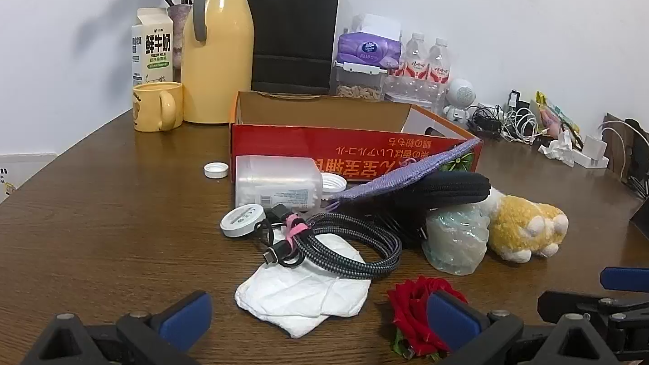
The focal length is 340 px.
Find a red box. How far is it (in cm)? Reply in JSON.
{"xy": [353, 139], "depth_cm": 37.9}
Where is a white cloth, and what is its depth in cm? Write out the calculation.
Pixel: (295, 298)
Edges: (246, 280), (352, 315)
Span in the image = sqrt((352 - 246)^2 + (315 - 280)^2) = 112 px
Actual span ≈ 7.6 cm
Distance from the camera = focal length * actual span / span in the image = 340 * 7.6 / 112 = 23.1 cm
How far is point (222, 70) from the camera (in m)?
0.551
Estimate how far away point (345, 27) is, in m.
0.749
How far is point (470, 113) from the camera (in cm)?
84.5
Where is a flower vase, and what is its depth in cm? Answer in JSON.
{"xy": [177, 12], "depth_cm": 58.4}
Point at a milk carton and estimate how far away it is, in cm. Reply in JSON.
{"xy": [152, 32], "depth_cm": 55.6}
